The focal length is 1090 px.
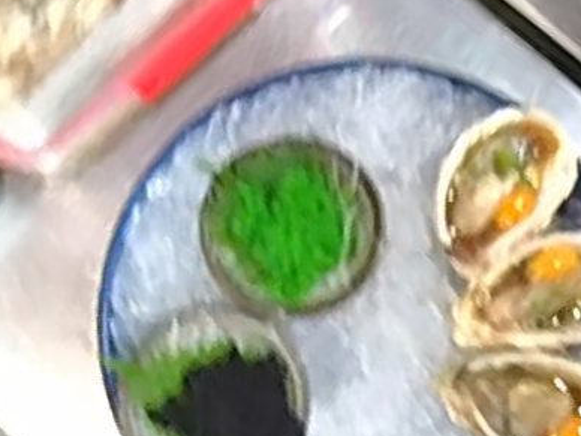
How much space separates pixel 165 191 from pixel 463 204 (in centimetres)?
13.8

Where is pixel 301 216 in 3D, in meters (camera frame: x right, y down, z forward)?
(0.005, -0.001, 0.470)

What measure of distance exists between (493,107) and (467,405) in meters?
0.145

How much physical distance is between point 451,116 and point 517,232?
0.068 m

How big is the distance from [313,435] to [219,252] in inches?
3.56

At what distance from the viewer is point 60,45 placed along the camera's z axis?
0.486m

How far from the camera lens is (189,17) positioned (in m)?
0.513

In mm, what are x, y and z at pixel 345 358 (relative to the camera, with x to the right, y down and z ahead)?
(24, 62, 483)

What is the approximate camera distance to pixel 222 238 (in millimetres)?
478

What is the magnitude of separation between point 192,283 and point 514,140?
163mm

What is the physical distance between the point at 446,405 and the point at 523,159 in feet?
0.384

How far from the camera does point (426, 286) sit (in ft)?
1.604

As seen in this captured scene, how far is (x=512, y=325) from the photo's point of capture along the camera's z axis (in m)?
0.486

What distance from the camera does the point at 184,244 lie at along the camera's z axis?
50.5cm

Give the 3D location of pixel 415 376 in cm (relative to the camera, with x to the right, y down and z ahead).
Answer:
(5.5, 7.0, 48.4)

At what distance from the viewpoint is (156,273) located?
1.640 ft

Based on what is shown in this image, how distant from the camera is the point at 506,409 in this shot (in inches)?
18.76

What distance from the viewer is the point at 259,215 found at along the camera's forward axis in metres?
0.475
